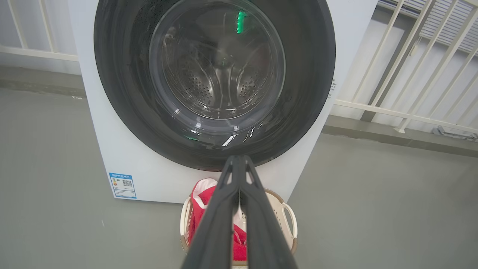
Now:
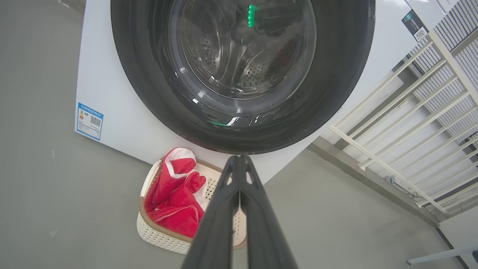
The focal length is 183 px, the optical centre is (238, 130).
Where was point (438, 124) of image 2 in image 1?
[462, 53]
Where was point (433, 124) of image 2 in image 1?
[457, 56]
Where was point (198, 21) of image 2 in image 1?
[175, 67]
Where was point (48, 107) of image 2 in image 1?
[87, 184]
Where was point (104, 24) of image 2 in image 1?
[103, 102]
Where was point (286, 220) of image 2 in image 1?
[336, 213]
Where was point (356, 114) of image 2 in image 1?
[370, 80]
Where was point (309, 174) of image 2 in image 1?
[345, 158]
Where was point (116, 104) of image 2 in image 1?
[137, 162]
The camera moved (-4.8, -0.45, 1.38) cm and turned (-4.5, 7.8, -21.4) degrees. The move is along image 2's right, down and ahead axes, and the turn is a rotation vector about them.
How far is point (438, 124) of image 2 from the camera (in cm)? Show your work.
In image 1: (462, 53)
Lens distortion: too large to triangulate
Depth ≈ 136.3 cm
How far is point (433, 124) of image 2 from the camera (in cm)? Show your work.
In image 1: (457, 56)
Lens distortion: too large to triangulate
Depth ≈ 136.9 cm
